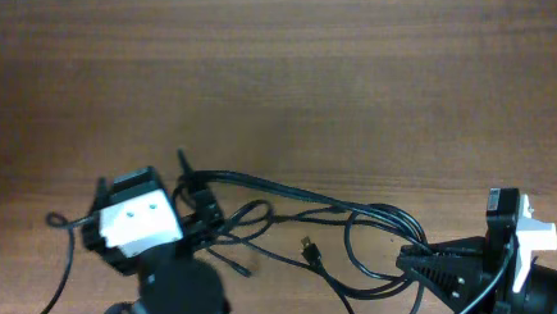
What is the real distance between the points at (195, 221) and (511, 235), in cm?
30.0
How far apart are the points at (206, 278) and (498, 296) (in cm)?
25.5
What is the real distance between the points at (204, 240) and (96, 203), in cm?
11.2
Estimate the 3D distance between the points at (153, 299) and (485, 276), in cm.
29.1
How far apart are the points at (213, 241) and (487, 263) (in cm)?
26.2
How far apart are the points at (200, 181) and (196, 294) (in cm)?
14.2
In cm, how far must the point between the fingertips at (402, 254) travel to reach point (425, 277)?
3.1
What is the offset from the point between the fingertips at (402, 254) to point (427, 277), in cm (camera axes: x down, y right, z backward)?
2.2, 2.2, 0.7
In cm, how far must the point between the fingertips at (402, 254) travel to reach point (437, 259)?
3.8
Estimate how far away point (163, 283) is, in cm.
44.9
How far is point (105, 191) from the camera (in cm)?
60.6
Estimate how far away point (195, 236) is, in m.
0.56
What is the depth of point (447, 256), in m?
0.55
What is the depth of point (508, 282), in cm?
51.5
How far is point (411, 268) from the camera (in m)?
0.57
